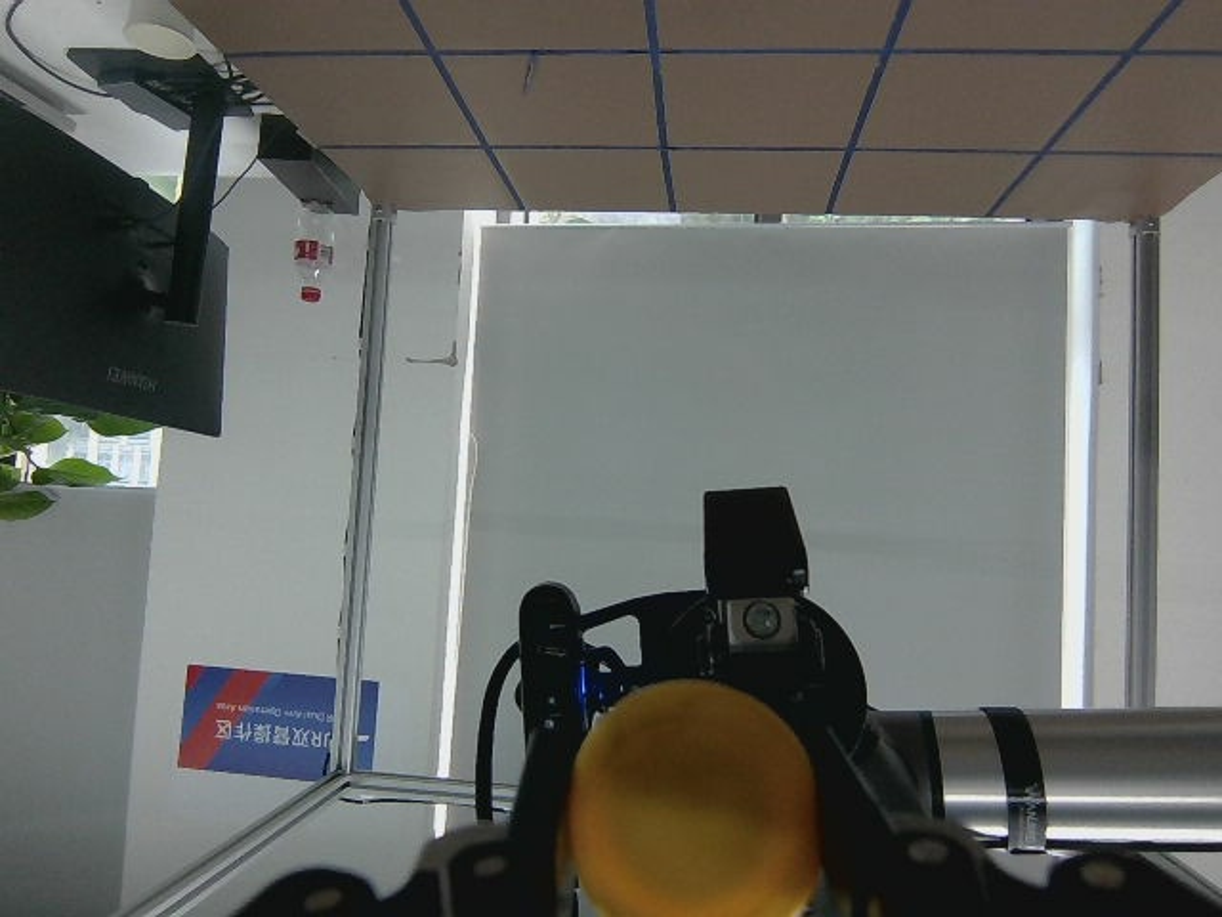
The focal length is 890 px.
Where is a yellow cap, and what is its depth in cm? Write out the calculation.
Position in the image: (694, 816)
Edge pixels: (569, 798), (814, 798)
Size in the image = 814 - 569 = 245 px
Actual size: about 3.8 cm
Depth = focal length * actual size / size in the image = 890 * 3.8 / 245 = 13.8 cm
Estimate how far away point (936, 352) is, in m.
2.442
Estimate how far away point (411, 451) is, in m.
2.577
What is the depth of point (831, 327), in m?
2.485
